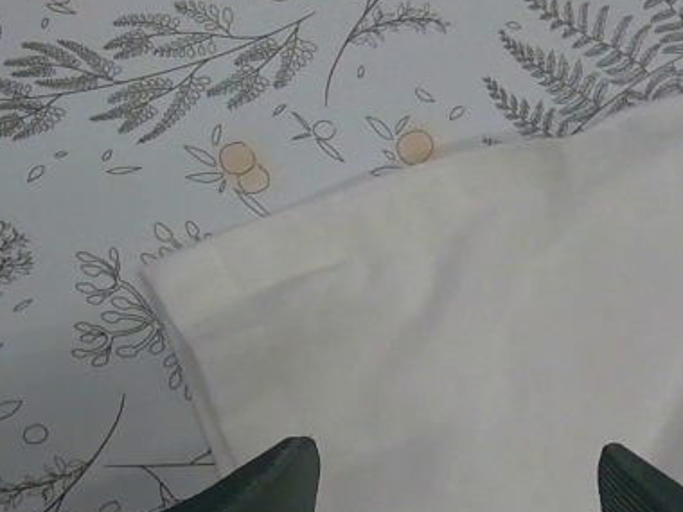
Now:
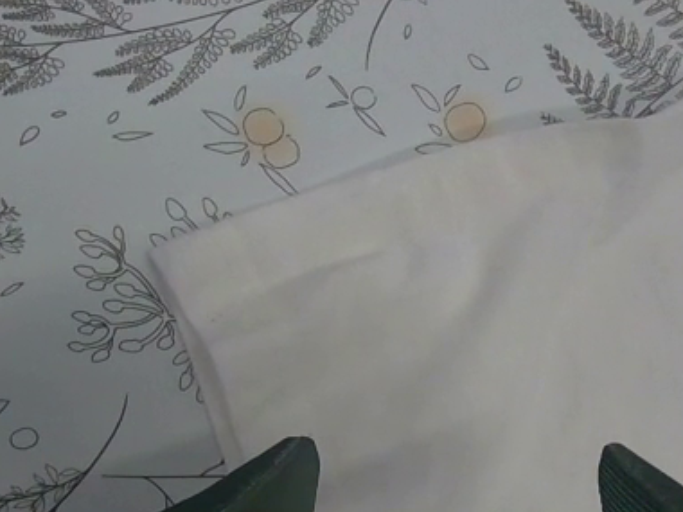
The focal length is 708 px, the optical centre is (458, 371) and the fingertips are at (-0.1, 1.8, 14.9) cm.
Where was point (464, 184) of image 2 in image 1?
[415, 201]
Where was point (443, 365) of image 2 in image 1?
[403, 363]
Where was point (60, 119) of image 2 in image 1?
[62, 158]
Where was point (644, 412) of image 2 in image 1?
[589, 399]
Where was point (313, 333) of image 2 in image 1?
[286, 336]
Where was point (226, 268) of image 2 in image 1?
[208, 281]
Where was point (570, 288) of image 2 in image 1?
[515, 291]
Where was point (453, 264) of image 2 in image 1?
[409, 273]
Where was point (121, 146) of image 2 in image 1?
[114, 179]
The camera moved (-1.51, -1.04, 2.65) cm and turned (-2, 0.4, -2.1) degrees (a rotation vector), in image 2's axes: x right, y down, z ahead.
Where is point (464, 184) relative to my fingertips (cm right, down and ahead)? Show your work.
Same point in image 1: (415, 201)
Lens distortion: small
Corrected for the turn = (415, 201) rotated by (2, -0.4, 2.1) degrees = (416, 173)
Shift in x = 416 - 464 = -48 px
Pixels from centre = 416 - 458 = -42 px
Depth = (focal length * move right - pixels from centre * move ahead) / shift = (708 * (-1.51) - (-42) * 2.65) / (-48) = (-1069.08 - (-111.3)) / (-48) = -957.78 / (-48) = 20.0 cm
Right of the camera = (x - centre x) * depth / focal length = (464 - 458) * 20.0 / 708 = 0.2 cm
Down from the camera = (y - centre y) * depth / focal length = (184 - 371) * 20.0 / 708 = -5.3 cm
Offset = (right, down, depth) - fingertips = (0.2, -5.3, 20.0) - (-0.1, 1.8, 14.9) = (0.3, -7.1, 5.1) cm
Between the fingers? no
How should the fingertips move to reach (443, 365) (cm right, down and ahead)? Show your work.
Same point in image 1: (403, 363)
Lens distortion: small
Corrected for the turn = (403, 363) rotated by (2, -0.4, 2.1) degrees = (399, 336)
Shift in x = 399 - 443 = -44 px
Pixels from centre = 399 - 458 = -59 px
Depth = (focal length * move right - pixels from centre * move ahead) / shift = (708 * (-1.51) - (-59) * 2.65) / (-44) = (-1069.08 - (-156.35)) / (-44) = -912.73 / (-44) = 20.7 cm
Right of the camera = (x - centre x) * depth / focal length = (443 - 458) * 20.7 / 708 = -0.4 cm
Down from the camera = (y - centre y) * depth / focal length = (365 - 371) * 20.7 / 708 = -0.2 cm
Offset = (right, down, depth) - fingertips = (-0.4, -0.2, 20.7) - (-0.1, 1.8, 14.9) = (-0.3, -2.0, 5.8) cm
Between the fingers? no
